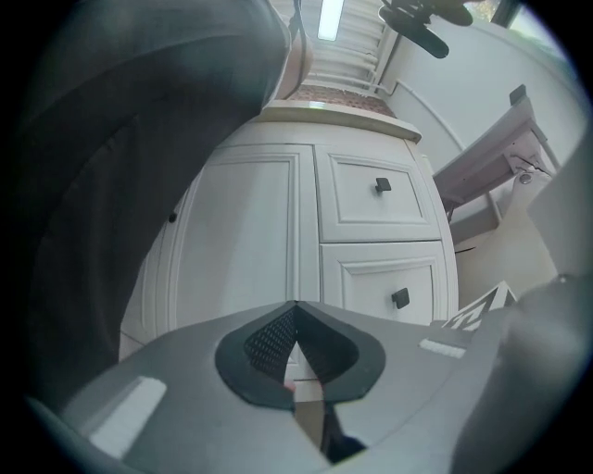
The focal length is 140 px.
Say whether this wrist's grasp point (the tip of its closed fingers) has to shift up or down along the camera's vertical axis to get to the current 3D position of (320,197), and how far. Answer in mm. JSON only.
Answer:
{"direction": "up", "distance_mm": 119}

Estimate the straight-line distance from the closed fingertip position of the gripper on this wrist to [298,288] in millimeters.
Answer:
89

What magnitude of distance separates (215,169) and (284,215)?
0.584 ft

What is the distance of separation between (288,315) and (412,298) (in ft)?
0.81

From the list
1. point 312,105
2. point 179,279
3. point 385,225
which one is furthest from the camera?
point 312,105

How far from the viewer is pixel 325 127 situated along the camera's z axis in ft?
0.98

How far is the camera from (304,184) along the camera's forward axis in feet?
0.80

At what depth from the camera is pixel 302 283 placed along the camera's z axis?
0.20 m

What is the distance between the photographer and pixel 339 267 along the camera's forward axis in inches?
8.11

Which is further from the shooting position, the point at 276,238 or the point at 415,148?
the point at 415,148

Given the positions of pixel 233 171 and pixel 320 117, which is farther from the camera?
pixel 320 117

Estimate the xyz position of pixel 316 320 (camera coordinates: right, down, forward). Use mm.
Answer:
(12, 54, 78)

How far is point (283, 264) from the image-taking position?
8.06 inches

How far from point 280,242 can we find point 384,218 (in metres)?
0.20

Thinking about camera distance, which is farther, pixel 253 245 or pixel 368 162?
pixel 368 162

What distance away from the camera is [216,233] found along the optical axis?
0.691 ft

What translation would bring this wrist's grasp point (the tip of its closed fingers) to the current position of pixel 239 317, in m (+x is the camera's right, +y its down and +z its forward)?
(-0.043, -0.003, -0.035)

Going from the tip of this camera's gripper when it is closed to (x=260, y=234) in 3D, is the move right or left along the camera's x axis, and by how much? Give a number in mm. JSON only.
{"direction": "left", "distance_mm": 64}

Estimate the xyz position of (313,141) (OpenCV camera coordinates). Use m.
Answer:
(0.039, -0.212, 0.280)

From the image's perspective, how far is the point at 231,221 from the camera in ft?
0.72

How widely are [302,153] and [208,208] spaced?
0.21 meters

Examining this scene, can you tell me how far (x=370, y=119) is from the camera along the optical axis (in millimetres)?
284

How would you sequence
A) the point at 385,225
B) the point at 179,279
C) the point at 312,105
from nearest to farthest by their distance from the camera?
the point at 179,279 → the point at 385,225 → the point at 312,105

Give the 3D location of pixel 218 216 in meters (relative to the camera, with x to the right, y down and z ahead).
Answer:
(-0.134, -0.032, 0.220)

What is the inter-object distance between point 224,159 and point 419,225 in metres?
0.43

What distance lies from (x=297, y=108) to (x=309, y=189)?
9.01 inches

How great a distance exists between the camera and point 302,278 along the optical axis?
199 millimetres
